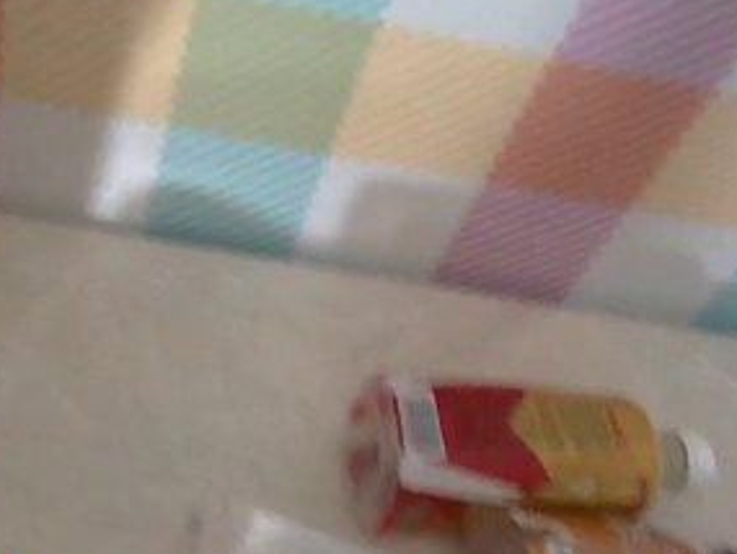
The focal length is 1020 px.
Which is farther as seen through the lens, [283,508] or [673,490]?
[673,490]

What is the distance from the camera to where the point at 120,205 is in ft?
1.84

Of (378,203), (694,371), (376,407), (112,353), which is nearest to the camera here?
(376,407)

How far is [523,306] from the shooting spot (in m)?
0.63

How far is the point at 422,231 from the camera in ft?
1.95

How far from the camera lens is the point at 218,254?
580 mm

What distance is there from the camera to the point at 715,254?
627 mm

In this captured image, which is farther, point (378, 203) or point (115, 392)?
point (378, 203)

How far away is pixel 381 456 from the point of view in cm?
47.7

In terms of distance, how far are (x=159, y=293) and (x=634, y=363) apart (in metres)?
0.29

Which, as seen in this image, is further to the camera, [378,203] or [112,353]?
[378,203]

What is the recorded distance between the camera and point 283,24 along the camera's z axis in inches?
18.84

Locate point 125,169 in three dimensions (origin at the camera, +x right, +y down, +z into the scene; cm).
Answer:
(-13.3, -5.8, 54.2)

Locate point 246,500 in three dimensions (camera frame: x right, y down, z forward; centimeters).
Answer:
(-5.9, 10.8, 48.9)

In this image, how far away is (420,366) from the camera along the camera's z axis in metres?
0.57

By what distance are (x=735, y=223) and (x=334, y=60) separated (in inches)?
10.27

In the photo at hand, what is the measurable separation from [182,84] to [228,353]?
0.472ft

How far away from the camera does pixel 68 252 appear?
548 mm

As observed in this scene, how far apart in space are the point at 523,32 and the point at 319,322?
19.1 centimetres

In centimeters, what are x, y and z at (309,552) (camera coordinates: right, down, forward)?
(-2.4, 10.7, 39.5)

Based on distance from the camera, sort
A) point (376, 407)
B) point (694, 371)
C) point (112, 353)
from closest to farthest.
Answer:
1. point (376, 407)
2. point (112, 353)
3. point (694, 371)

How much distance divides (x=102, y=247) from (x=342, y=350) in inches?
5.74

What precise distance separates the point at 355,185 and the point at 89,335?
16.6 centimetres
